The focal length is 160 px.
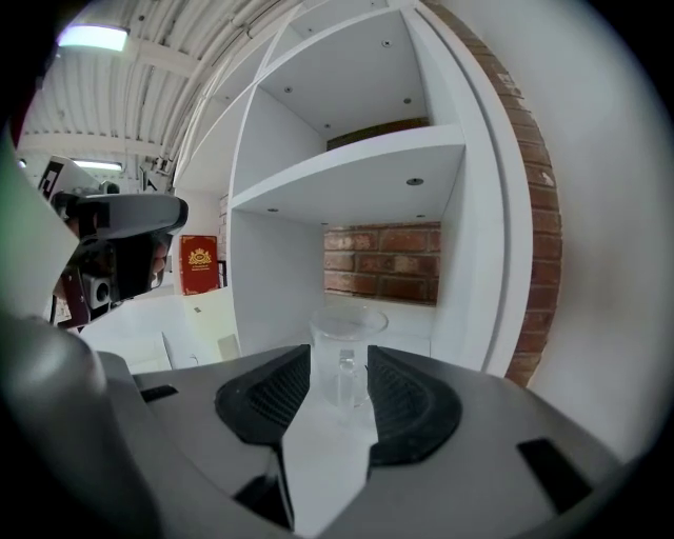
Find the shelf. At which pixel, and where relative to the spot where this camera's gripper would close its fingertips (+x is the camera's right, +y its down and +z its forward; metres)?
(347,170), offset (0.014, -0.128, 0.003)

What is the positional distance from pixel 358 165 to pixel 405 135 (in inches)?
1.51

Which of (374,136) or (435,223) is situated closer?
(435,223)

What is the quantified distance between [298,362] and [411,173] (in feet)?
0.508

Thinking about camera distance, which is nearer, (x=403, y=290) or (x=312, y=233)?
(x=312, y=233)

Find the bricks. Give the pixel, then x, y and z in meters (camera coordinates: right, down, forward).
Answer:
[384, 259], at (0.123, -0.023, 0.406)

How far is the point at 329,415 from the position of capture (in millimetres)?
139

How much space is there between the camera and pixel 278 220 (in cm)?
26.0

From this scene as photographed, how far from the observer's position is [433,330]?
0.859ft

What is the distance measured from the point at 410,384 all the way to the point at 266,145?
1.131 ft

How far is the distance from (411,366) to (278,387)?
0.066m

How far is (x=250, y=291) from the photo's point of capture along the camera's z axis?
0.227 meters

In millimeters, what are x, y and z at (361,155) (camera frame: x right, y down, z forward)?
(16, -76, 93)

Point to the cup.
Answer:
(344, 356)

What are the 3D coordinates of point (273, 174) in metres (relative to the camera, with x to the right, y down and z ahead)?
(-0.113, -0.164, 0.241)

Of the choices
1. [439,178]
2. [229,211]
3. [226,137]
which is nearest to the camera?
[439,178]

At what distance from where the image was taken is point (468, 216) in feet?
0.272

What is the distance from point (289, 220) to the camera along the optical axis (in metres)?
0.280

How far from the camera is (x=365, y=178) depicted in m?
0.122

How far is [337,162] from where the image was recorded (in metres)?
0.103
